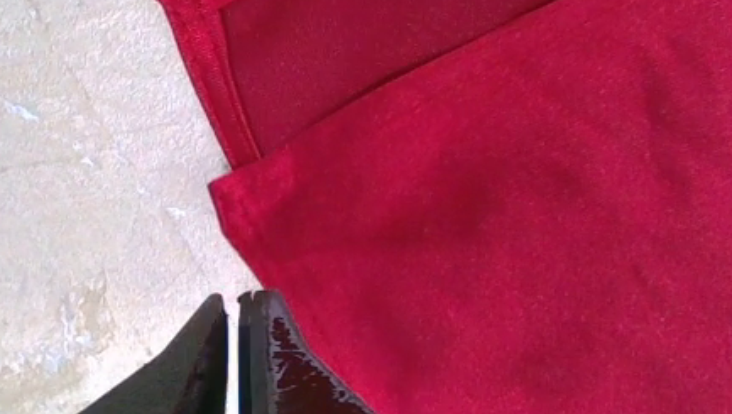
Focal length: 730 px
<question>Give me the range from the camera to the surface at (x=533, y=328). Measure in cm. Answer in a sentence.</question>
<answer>Judging by eye, the surface at (x=533, y=328) is 16.4 cm from the camera.</answer>
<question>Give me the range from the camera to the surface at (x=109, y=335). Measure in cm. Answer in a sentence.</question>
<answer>Judging by eye, the surface at (x=109, y=335) is 18.3 cm from the camera.</answer>
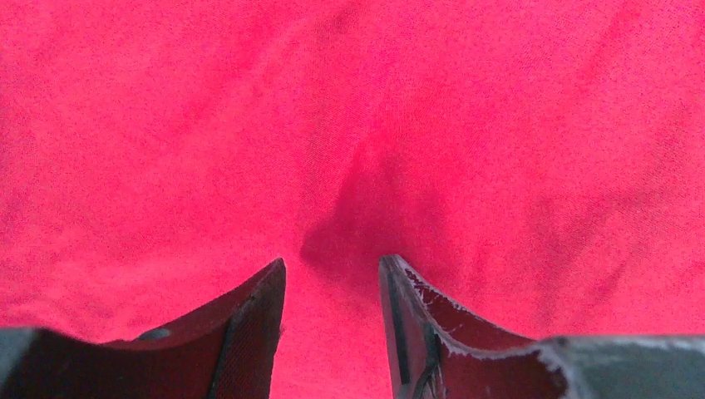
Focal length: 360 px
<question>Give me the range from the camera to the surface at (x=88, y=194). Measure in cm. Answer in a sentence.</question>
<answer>Judging by eye, the surface at (x=88, y=194) is 17.8 cm from the camera.</answer>
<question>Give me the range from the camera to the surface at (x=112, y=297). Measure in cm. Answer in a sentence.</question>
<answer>Judging by eye, the surface at (x=112, y=297) is 20.0 cm from the camera.</answer>
